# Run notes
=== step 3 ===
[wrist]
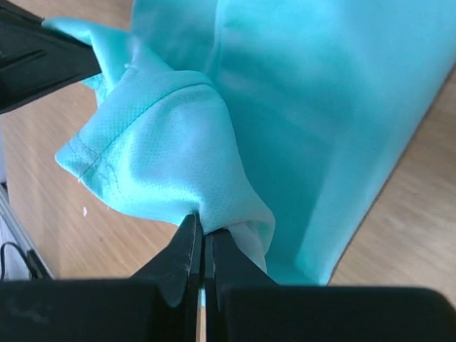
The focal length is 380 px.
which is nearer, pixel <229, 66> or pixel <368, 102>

Pixel <368, 102>

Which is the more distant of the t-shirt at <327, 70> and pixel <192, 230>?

The t-shirt at <327, 70>

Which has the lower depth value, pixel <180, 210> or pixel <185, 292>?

Pixel <185, 292>

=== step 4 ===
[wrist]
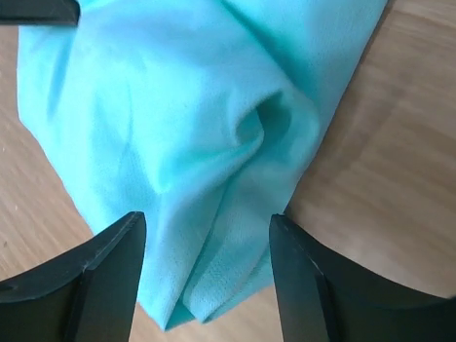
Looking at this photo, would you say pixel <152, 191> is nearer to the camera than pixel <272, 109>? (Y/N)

N

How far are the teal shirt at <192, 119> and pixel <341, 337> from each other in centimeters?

9.5 centimetres

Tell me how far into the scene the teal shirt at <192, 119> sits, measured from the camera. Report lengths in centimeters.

14.3 centimetres

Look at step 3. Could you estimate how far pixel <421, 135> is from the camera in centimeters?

16.6 centimetres

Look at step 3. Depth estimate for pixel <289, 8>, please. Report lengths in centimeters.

18.6 centimetres

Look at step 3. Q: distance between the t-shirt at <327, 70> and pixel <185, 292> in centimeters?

14.0 centimetres

